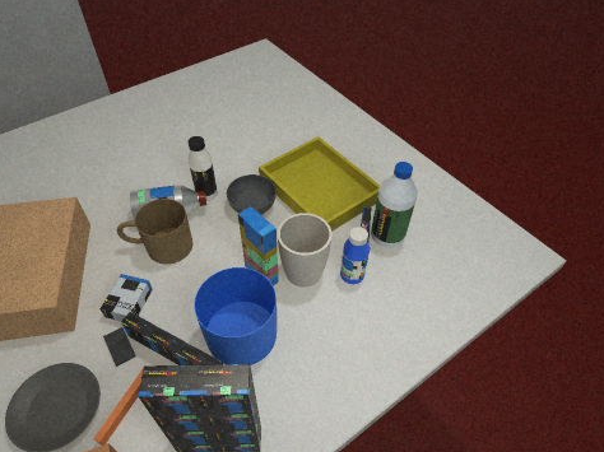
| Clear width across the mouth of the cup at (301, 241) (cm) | 8 |
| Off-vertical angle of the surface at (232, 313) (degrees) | 90 |
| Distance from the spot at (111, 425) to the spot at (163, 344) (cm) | 13 |
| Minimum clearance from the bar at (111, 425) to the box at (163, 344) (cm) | 3 |
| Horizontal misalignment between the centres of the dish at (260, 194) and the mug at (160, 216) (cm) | 19 |
